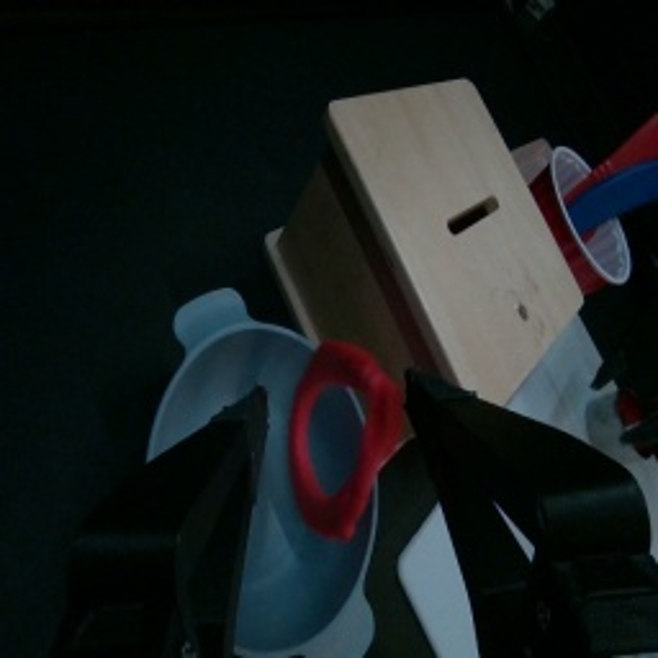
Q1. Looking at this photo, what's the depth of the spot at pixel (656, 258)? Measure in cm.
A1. I'd estimate 64.9 centimetres.

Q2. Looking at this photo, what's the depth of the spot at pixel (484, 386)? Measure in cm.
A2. I'd estimate 21.2 centimetres.

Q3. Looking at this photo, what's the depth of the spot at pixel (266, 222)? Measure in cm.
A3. I'd estimate 31.9 centimetres.

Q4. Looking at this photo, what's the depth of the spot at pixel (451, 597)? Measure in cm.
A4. I'd estimate 29.1 centimetres.

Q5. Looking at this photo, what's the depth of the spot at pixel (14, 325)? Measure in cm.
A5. I'd estimate 21.8 centimetres.

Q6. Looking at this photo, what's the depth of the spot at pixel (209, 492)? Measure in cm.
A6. I'd estimate 8.5 centimetres.

